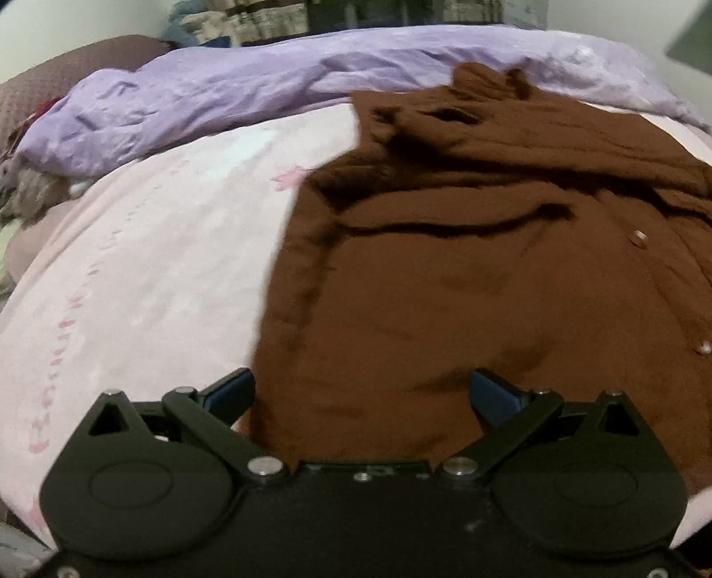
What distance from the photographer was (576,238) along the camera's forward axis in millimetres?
199

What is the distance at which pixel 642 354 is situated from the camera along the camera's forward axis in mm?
126

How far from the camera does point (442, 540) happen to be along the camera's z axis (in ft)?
0.132

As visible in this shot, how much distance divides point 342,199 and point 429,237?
0.081m

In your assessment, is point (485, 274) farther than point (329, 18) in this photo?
No

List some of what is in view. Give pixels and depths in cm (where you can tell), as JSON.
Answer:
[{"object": "bed", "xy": [147, 276], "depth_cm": 26.1}, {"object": "brown pillow", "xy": [53, 76]}, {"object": "rumpled lilac duvet", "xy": [213, 102], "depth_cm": 49.1}, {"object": "brown coat", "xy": [467, 276], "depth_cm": 18.9}]

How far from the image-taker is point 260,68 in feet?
2.002

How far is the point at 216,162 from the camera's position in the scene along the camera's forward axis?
40.8 centimetres

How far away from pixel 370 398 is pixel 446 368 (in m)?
0.037

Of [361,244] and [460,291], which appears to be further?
[361,244]

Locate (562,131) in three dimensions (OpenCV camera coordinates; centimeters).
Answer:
(19.7, -16.0, 26.0)

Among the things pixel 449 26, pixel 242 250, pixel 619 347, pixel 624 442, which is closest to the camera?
pixel 624 442

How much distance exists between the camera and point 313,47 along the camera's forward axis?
637 mm

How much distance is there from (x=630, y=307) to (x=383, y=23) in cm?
363.3

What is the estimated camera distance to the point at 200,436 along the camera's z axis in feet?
0.220

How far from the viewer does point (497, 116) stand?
0.934 ft

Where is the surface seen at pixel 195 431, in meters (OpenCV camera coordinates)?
(-0.041, 0.034, 0.069)

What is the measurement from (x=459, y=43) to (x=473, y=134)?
47.9cm
